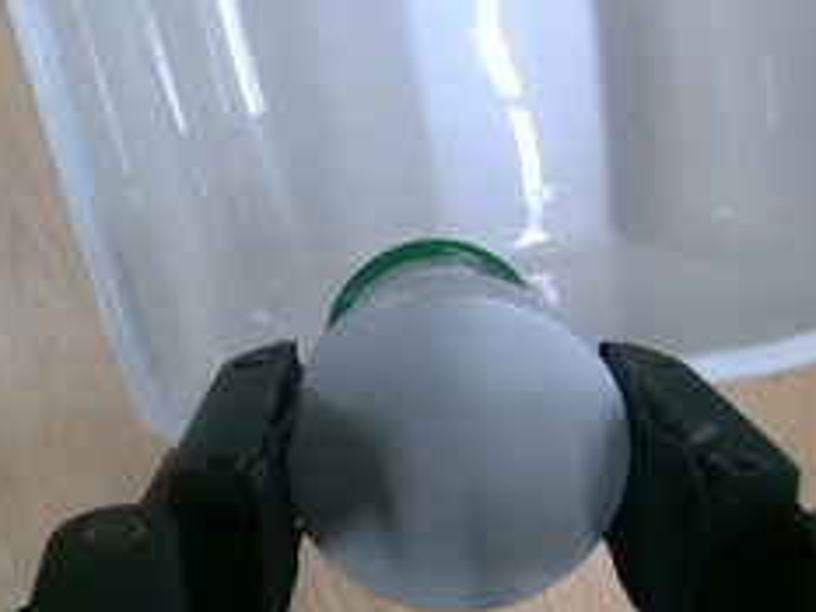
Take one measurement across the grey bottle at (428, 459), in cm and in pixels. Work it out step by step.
Real size ≈ 3.9 cm
Endpoints: (330, 561), (561, 322)
Size in the image = √((561 − 330)² + (561 − 322)²) = 332 px
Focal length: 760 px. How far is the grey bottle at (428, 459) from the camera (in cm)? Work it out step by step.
Depth = focal length × real size ÷ size in the image = 760 × 3.9 ÷ 332 = 8.9 cm
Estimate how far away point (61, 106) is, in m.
0.147
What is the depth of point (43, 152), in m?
0.271
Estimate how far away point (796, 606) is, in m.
0.070
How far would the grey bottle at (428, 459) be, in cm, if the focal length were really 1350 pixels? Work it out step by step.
Depth = focal length × real size ÷ size in the image = 1350 × 3.9 ÷ 332 = 15.9 cm
